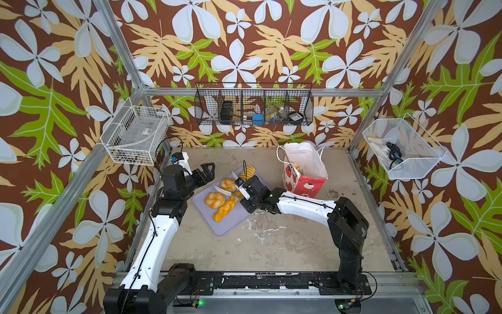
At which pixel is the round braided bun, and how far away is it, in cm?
(214, 200), 96.0 cm
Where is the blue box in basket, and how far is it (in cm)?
(257, 119), 96.9 cm
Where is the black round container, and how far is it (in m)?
(296, 117), 0.974 m
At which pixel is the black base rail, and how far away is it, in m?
(216, 289), 0.745 m
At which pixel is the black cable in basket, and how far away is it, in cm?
(395, 153), 82.8 cm
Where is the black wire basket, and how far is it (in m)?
(219, 104), 0.994 m
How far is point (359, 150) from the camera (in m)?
1.21
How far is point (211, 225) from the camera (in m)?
0.91
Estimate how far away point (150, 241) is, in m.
0.47
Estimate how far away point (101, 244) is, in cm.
69.6
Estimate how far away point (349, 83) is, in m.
0.95
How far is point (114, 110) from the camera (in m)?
0.78
